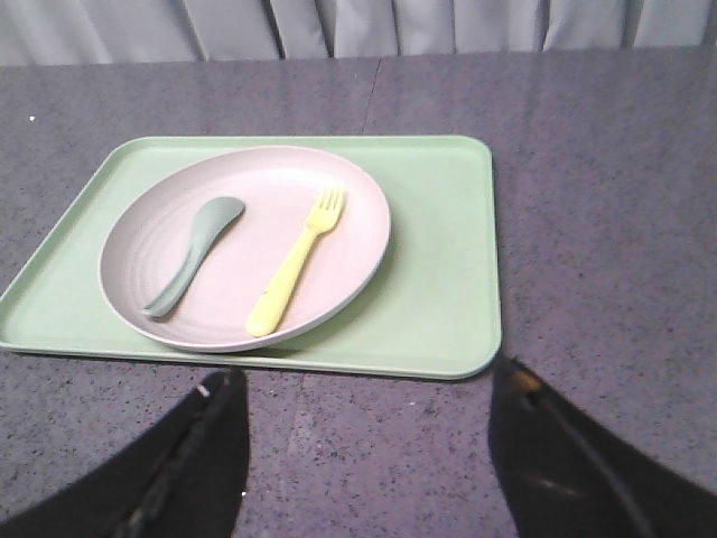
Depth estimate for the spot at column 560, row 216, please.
44.4 cm
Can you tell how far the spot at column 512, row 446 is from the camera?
10.1 cm
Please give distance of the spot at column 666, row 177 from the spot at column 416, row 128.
22.7 cm
